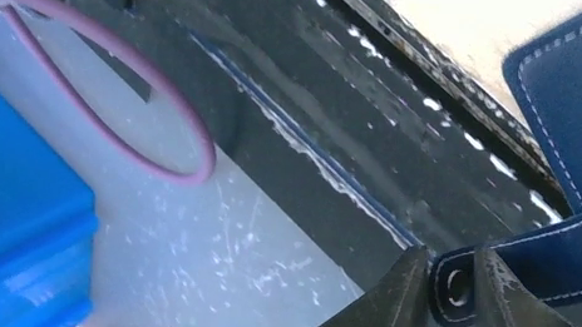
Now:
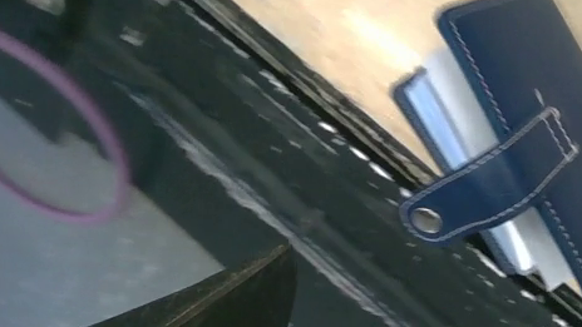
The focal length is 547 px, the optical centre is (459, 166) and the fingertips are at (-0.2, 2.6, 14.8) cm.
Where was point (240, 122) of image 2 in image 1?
[328, 90]
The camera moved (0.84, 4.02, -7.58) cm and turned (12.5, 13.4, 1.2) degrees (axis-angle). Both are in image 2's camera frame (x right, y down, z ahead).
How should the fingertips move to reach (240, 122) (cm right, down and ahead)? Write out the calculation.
Match in image 1: (328, 90)
Lens distortion: small
Without the rotation = (328, 90) rotated by (-12.5, -13.4, -1.2) degrees = (182, 213)
Shift in y = 213 - 122 = 91 px
Pixels from centre = 213 - 166 = 47 px
Depth = (focal length × move down - pixels from centre × move ahead) / shift = (547 × 4.02 - 47 × (-7.58)) / 91 = (2198.94 - (-356.26)) / 91 = 2555.2 / 91 = 28.1 cm
Right of the camera = (x - centre x) × depth / focal length = (240 - 459) × 28.1 / 547 = -11.3 cm
Down from the camera = (y - centre y) × depth / focal length = (122 - 166) × 28.1 / 547 = -2.3 cm
From the fingertips = (right, down, depth) - fingertips = (-11.3, -2.3, 28.1) - (-0.2, 2.6, 14.8) = (-11.1, -4.9, 13.3) cm
If I closed now, would that point be between the fingertips? no
